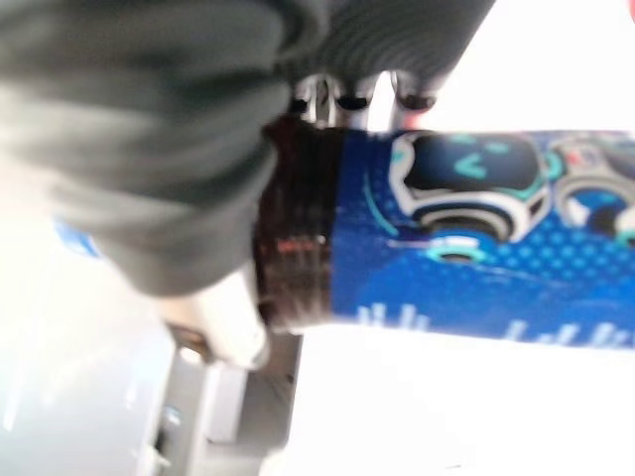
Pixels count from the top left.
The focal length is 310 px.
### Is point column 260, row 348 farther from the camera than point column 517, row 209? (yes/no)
yes

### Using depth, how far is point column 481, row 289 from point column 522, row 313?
9 mm

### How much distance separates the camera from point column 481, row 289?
72 mm

